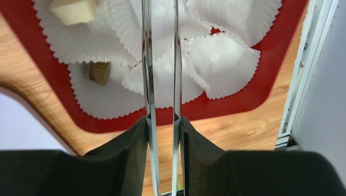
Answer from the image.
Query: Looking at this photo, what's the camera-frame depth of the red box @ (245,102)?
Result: About 18.3 centimeters from the camera.
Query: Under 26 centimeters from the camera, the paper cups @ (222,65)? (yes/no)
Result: Yes
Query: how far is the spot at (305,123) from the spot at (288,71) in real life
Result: Just about 21.6 centimeters.
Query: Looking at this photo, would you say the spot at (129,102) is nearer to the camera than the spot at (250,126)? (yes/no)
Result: Yes
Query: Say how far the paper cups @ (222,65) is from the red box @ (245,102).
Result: Approximately 4.8 centimeters.
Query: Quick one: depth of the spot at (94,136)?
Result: I'd estimate 25.8 centimeters.
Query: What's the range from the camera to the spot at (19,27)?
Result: About 10.4 centimeters from the camera.
